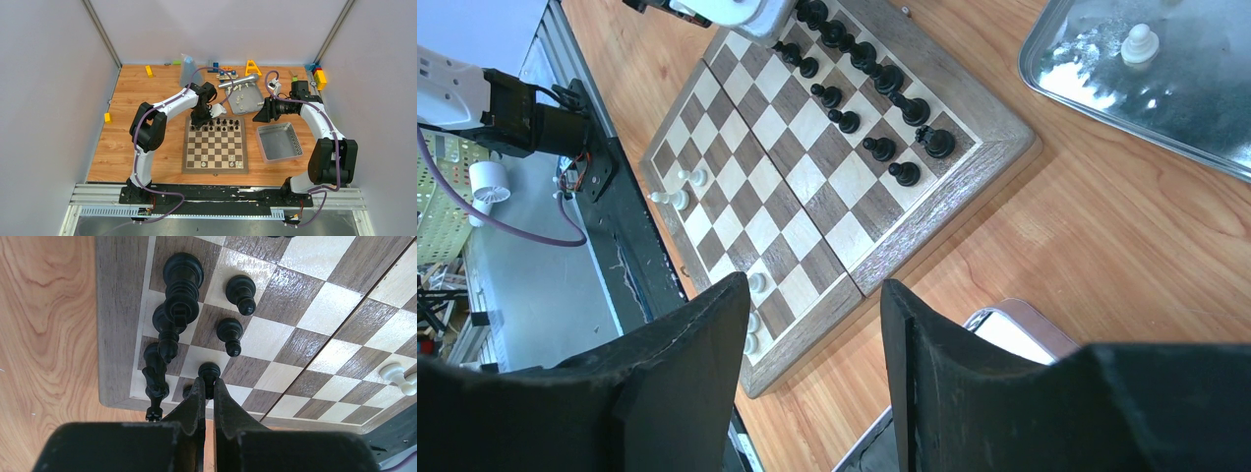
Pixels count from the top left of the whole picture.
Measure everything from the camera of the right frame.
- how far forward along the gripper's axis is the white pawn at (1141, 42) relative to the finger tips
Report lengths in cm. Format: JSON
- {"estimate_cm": 12.4}
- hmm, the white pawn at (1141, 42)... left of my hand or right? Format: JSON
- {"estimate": "right"}
